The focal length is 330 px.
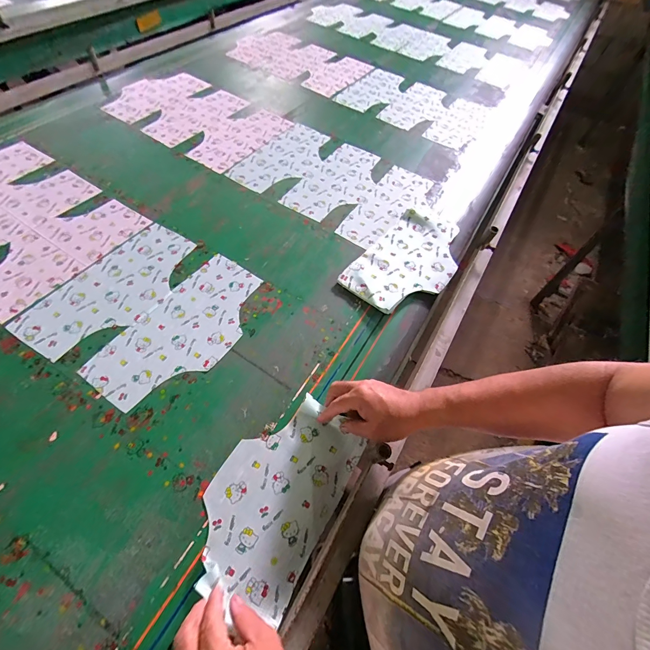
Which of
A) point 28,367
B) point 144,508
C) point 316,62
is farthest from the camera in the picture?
point 316,62

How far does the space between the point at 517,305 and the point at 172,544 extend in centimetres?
204.1

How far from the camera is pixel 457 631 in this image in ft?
0.822

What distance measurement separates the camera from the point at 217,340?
595 mm

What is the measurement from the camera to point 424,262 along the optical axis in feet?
2.397

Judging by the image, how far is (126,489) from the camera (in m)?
0.460

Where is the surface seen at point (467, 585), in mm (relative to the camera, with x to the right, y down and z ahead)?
(112, 204, 262)

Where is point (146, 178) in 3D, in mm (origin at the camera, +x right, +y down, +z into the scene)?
(-446, -366, 833)

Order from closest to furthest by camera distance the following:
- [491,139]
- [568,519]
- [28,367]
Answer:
[568,519]
[28,367]
[491,139]

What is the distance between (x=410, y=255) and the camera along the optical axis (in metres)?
0.737

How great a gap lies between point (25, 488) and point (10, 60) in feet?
6.204

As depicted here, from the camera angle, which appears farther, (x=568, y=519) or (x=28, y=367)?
(x=28, y=367)

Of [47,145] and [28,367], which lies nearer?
[28,367]

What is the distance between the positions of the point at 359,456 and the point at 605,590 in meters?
0.339

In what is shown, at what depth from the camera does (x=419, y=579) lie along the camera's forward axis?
0.299 meters

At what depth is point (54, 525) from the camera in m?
0.433

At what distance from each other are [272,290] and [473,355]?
4.616 ft

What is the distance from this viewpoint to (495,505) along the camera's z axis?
28.9cm

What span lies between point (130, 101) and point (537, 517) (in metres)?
1.362

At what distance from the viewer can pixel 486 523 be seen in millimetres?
284

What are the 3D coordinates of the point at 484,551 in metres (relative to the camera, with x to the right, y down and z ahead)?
(0.128, 0.182, 0.268)

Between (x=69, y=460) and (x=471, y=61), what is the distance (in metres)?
1.993

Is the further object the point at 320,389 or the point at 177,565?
the point at 320,389
